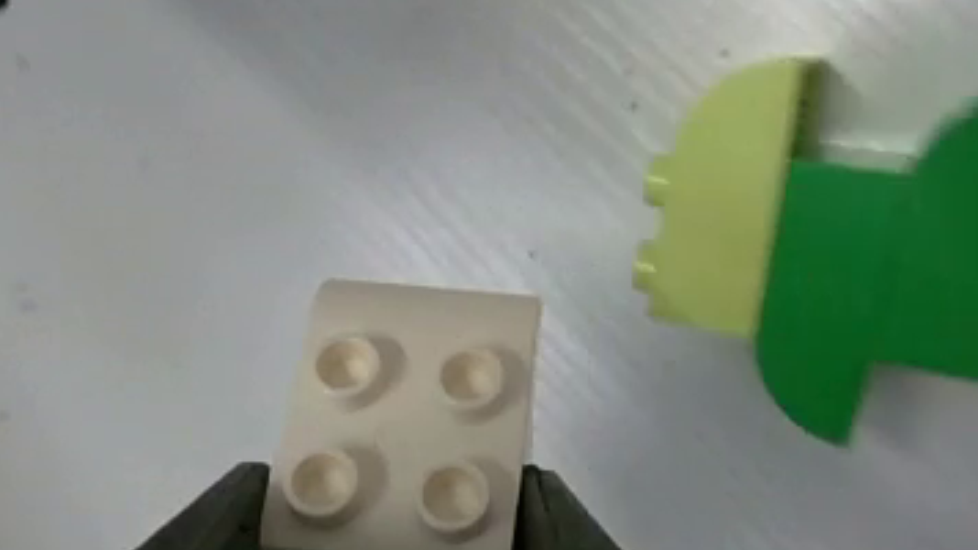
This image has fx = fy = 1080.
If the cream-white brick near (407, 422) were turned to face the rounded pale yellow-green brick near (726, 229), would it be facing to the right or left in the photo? right
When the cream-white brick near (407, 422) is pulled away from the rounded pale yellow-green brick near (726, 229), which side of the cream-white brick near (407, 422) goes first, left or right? left
